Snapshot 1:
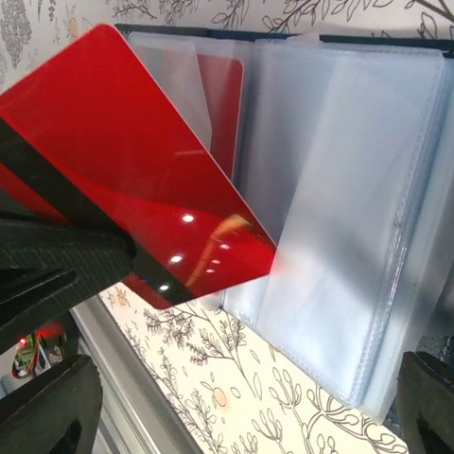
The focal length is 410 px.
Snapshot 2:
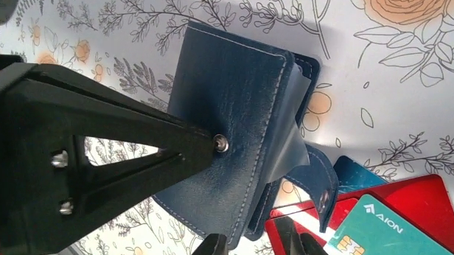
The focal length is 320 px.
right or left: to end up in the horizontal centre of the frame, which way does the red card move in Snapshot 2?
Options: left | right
left
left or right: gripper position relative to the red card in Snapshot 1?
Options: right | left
right
